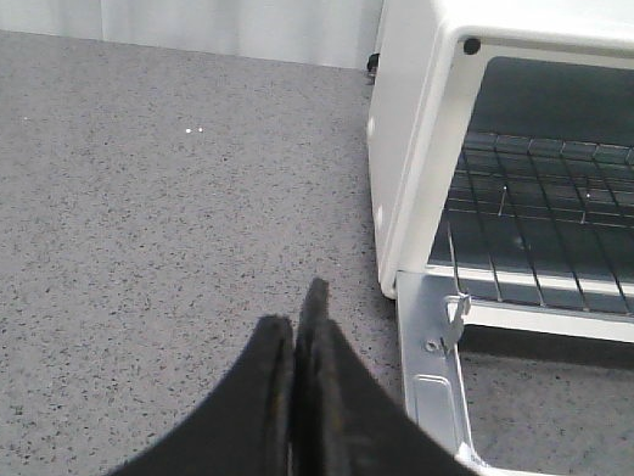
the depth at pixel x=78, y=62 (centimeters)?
Approx. 63.8 centimetres
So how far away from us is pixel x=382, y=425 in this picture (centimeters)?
Approx. 7.9 centimetres
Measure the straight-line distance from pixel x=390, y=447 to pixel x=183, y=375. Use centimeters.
Approx. 29.2 centimetres
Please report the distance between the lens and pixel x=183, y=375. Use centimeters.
Approx. 34.7 centimetres
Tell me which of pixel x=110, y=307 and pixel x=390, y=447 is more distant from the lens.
Pixel x=110, y=307
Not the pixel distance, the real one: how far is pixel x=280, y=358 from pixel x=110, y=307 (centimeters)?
Approx. 30.6 centimetres
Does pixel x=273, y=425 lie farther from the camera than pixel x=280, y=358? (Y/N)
N
